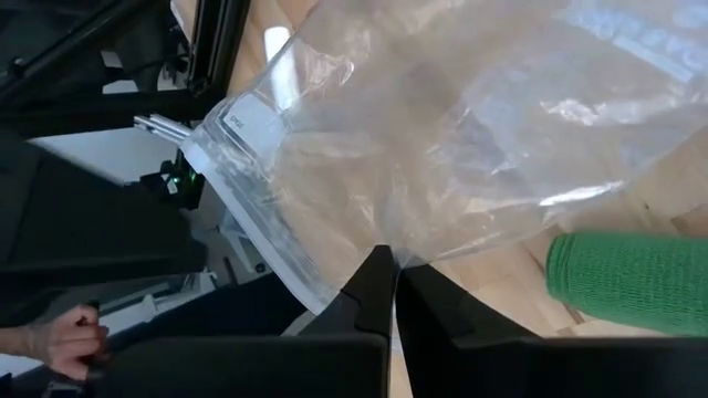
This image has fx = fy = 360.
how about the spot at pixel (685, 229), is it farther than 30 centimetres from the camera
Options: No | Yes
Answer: No
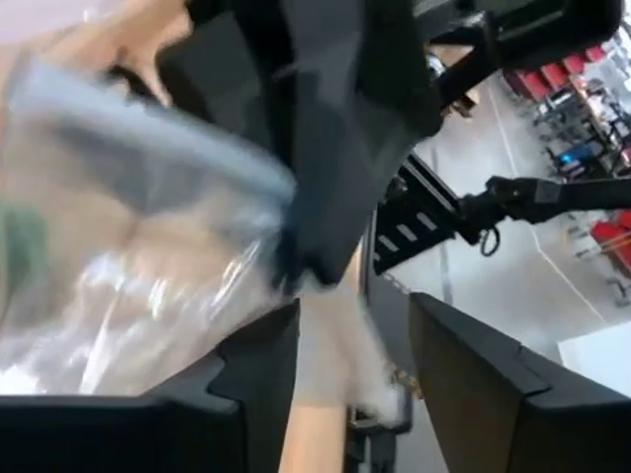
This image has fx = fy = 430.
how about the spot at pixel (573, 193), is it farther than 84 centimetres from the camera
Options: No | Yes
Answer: No
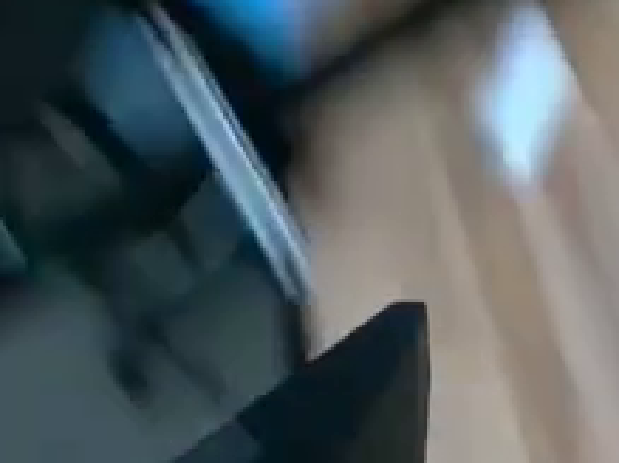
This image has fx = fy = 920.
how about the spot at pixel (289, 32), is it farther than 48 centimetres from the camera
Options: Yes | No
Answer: Yes
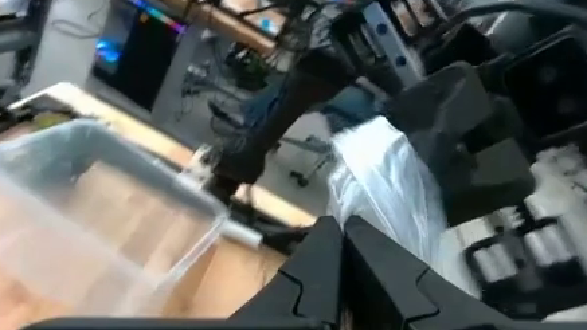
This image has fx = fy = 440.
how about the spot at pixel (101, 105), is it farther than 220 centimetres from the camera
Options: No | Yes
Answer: No
